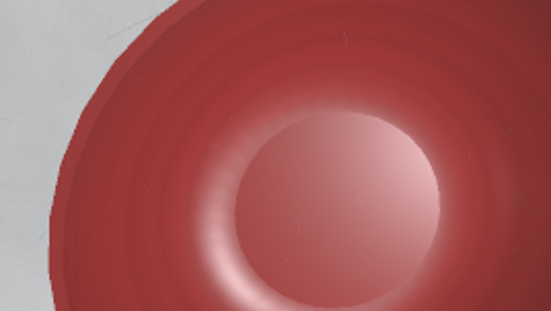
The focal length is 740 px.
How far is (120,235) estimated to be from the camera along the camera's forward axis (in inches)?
6.77

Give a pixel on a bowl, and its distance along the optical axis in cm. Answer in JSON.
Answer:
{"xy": [379, 206], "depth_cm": 19.5}

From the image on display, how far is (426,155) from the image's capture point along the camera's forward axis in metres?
0.193

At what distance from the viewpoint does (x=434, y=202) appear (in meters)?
0.196

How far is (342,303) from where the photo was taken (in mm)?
200

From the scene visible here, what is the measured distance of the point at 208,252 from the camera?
0.193 metres
